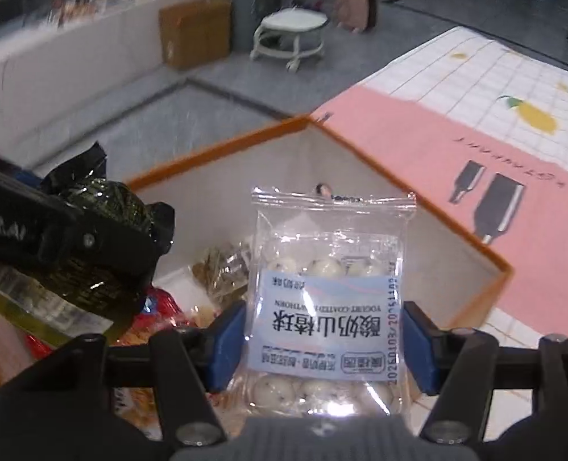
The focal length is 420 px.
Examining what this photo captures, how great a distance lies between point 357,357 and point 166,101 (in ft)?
4.622

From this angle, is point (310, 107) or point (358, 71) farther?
point (358, 71)

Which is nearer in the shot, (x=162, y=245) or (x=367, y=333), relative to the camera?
(x=367, y=333)

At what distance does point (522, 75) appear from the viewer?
2.333 feet

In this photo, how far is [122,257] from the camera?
164mm

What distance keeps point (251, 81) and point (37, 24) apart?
2.879 ft

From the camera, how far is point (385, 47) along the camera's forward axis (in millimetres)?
1771

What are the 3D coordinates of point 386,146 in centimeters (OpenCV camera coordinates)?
(12.8, -10.5, 51.6)

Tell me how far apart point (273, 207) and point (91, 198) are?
0.247ft

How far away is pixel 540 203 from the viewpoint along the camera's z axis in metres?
0.440

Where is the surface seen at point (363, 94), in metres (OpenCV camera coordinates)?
(0.117, -0.206, 0.613)

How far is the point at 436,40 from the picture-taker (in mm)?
810

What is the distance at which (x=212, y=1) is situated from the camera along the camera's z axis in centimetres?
150.8

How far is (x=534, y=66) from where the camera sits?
0.754 meters

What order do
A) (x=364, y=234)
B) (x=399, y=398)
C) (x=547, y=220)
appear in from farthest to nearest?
(x=547, y=220), (x=364, y=234), (x=399, y=398)

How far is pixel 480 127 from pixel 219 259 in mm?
435

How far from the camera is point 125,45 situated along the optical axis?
1413 millimetres
